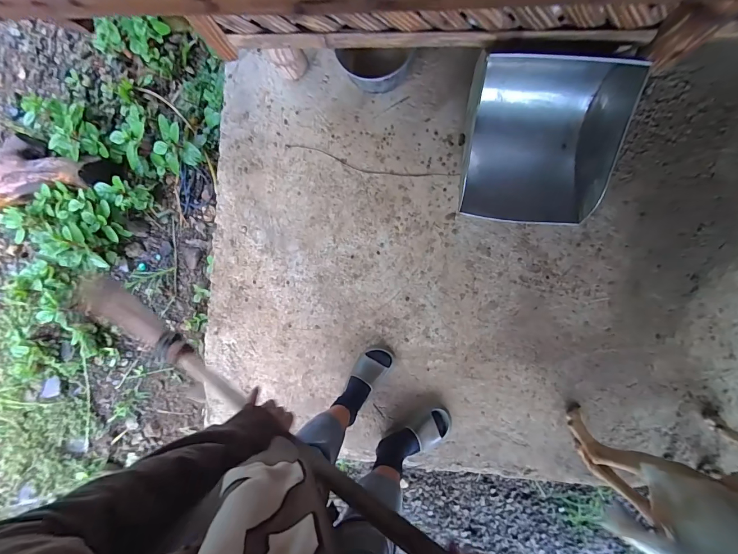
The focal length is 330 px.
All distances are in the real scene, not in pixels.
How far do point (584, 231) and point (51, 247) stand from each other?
6.526ft

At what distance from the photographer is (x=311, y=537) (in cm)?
23.6

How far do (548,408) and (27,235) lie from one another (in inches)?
86.34

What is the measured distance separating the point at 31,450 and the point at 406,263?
1.86 m

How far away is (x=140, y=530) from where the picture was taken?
30.2 centimetres

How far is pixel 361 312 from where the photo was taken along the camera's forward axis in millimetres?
1135

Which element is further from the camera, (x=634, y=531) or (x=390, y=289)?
(x=390, y=289)

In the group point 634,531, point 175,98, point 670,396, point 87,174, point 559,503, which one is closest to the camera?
point 634,531

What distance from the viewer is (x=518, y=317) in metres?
1.08

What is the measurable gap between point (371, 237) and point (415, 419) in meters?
0.63

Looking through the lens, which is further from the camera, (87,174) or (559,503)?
(87,174)

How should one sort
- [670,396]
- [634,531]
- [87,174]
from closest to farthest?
[634,531] < [670,396] < [87,174]

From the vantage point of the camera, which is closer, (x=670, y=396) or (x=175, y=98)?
(x=670, y=396)

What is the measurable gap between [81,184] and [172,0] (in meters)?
1.37

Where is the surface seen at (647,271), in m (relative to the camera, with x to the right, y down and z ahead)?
(0.892, -0.019, 1.066)

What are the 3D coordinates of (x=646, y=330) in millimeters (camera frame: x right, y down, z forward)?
(873, 167, 1050)

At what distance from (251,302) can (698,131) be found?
62.52 inches

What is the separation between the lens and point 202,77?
157.3cm

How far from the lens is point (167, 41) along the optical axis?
155.9 cm

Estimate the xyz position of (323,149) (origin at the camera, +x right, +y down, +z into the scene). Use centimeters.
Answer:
(-15.9, -44.3, 115.7)

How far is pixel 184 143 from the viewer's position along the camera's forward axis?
1420 millimetres

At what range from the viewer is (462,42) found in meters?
0.84

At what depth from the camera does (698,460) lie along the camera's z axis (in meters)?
1.00
